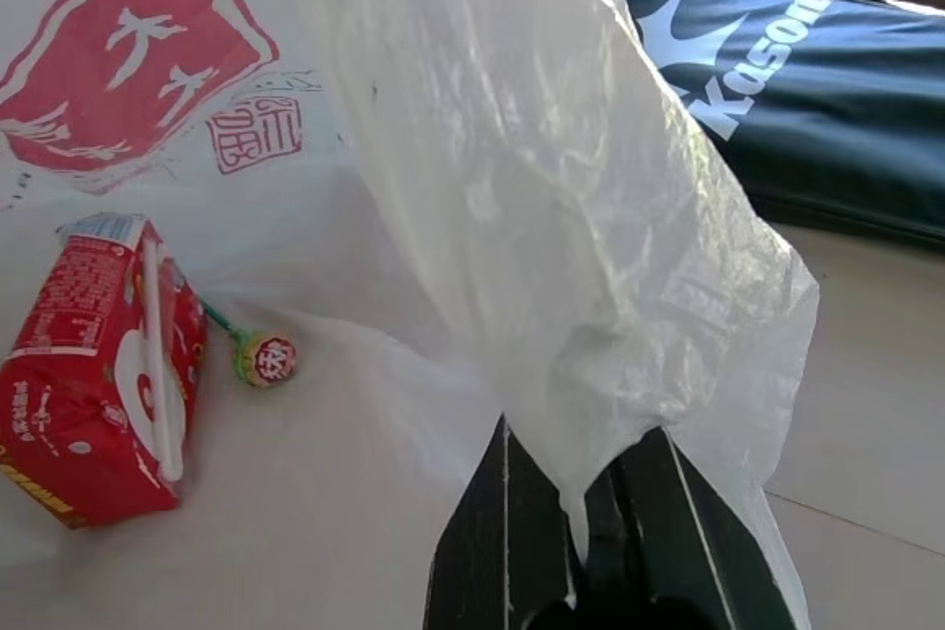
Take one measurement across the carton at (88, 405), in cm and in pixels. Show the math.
Actual size ≈ 11.4 cm
Edges: (67, 527), (123, 215)
Size in pixels = √((123 - 67)² + (527 - 215)²) = 317 px
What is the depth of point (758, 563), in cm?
6.2
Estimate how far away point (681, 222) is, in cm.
8.9
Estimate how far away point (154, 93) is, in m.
0.260
